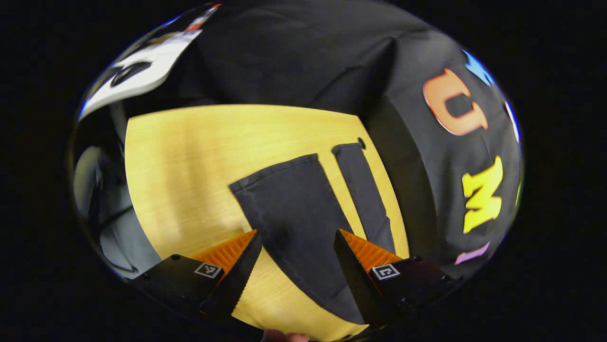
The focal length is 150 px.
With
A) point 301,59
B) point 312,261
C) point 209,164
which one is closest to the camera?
point 209,164

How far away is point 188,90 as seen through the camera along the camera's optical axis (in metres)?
0.423

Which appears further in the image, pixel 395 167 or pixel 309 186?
pixel 395 167

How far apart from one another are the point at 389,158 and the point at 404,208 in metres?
0.299

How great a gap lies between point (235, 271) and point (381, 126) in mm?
721

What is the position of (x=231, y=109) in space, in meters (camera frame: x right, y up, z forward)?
(-0.128, 0.133, 0.228)

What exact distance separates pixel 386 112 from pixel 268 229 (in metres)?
0.666

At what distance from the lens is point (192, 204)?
0.500ft

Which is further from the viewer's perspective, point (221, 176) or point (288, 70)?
point (288, 70)

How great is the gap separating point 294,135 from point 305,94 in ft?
1.637

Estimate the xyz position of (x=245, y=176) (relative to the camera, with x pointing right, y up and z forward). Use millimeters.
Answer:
(-84, -4, 213)

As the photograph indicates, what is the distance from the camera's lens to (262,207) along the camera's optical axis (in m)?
0.214

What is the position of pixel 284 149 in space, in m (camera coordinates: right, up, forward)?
(-0.034, 0.052, 0.277)

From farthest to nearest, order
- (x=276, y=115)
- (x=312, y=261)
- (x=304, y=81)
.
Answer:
(x=304, y=81), (x=276, y=115), (x=312, y=261)

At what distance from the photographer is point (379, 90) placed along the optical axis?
0.516 metres

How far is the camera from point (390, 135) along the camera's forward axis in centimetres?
56.6

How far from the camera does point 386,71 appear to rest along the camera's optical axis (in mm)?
443

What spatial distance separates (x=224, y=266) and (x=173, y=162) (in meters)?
0.167

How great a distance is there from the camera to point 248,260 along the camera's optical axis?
99 millimetres

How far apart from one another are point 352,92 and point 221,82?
2.058 feet

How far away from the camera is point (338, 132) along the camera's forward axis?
448mm

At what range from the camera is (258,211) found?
0.208 meters

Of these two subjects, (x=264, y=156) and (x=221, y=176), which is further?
(x=264, y=156)
